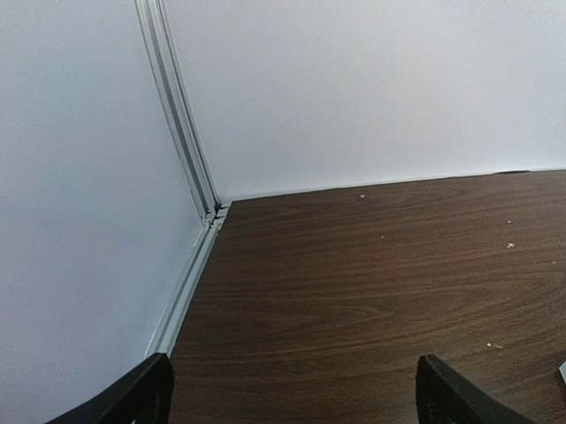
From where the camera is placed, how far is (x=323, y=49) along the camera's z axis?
1.205 ft

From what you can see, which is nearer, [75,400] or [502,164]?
[75,400]

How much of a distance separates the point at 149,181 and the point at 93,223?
11.4cm

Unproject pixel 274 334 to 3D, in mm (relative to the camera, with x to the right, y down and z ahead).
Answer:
(-14, 99, 247)

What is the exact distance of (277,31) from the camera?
357mm

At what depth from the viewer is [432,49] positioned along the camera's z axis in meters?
0.348

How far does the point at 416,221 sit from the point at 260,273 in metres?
0.197

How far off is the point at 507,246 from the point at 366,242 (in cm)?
16.7

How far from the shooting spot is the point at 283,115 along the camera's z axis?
422mm

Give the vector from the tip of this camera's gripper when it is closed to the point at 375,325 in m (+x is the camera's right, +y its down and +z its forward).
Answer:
(0.071, 0.036, 0.143)

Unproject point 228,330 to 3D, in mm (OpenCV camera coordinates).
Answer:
(-57, 101, 257)

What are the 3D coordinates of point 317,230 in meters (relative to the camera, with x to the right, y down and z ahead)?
(0.034, 0.012, 0.366)

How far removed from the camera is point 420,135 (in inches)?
16.41

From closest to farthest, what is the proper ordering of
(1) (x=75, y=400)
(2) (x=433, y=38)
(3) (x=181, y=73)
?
(1) (x=75, y=400)
(2) (x=433, y=38)
(3) (x=181, y=73)

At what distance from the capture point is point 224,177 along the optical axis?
48.5 cm

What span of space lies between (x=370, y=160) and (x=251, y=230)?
0.213m

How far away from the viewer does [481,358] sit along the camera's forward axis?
18.2cm

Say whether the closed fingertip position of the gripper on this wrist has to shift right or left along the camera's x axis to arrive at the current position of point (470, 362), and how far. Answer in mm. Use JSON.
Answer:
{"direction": "right", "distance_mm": 137}

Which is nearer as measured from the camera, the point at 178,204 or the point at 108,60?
the point at 108,60

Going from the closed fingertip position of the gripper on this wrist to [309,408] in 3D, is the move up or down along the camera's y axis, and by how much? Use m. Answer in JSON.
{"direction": "down", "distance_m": 0.082}

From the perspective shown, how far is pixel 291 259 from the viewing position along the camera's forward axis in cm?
32.9

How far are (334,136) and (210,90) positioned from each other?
0.660 ft

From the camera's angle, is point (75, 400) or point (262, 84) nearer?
point (75, 400)

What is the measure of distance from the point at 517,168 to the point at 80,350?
2.132 feet

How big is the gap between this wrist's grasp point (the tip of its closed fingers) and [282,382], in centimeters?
13.3

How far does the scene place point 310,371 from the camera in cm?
21.0

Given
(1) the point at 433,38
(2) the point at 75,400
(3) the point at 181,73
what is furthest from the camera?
(3) the point at 181,73
